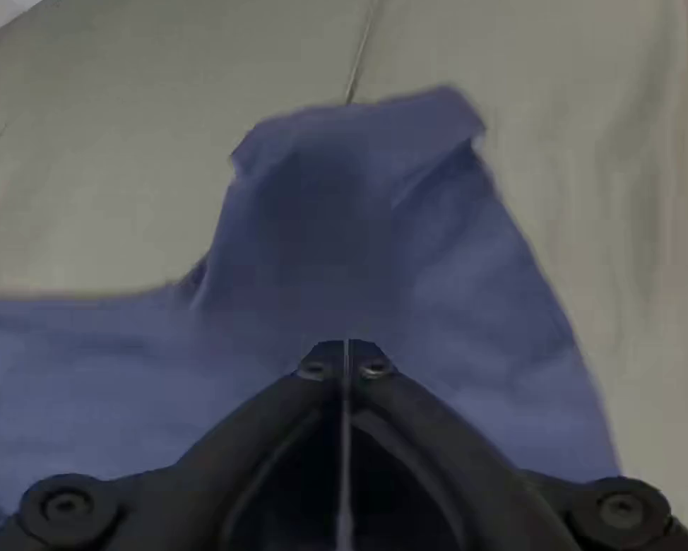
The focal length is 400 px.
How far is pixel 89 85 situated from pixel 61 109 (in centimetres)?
4.4

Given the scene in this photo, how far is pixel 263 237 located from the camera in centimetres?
23.0

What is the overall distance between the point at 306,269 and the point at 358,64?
16.0 centimetres

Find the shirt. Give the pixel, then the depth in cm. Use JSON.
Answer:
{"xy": [181, 365], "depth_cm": 21.8}

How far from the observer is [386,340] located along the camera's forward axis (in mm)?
195

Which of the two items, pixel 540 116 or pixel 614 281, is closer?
pixel 614 281

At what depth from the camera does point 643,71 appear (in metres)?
0.206

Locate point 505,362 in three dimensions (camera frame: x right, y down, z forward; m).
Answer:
(0.074, 0.044, 0.179)

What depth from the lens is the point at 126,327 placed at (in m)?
0.234

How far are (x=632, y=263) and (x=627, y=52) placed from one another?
0.556 feet

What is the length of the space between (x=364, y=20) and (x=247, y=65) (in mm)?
107

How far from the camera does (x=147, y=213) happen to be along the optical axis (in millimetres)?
262

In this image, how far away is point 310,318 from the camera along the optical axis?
21.1 centimetres

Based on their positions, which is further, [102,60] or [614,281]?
[102,60]

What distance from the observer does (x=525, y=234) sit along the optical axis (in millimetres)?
196

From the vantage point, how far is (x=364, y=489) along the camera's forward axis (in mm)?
87

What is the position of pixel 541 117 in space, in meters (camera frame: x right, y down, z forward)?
(0.124, -0.092, 0.215)

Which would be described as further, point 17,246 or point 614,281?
point 17,246
